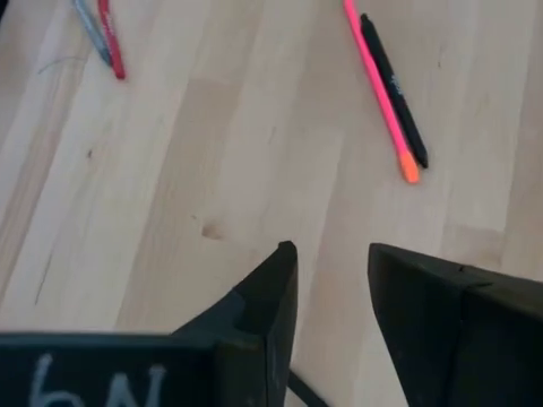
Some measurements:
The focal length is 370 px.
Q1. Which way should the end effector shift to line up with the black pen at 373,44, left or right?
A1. The black pen at 373,44? right.

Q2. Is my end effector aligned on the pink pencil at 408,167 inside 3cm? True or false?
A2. False.

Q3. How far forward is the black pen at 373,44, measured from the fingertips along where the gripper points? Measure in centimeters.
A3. About 25.0cm, forward only.

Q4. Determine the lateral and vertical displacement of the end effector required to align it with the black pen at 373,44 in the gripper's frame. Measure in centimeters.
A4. Move 5.5cm to the right and 7.0cm up.

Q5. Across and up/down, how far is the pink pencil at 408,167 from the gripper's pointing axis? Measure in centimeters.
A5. Move 7.8cm to the right and 2.3cm down.

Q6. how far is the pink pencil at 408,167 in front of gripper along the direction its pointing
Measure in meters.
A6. I'd say 0.193m.

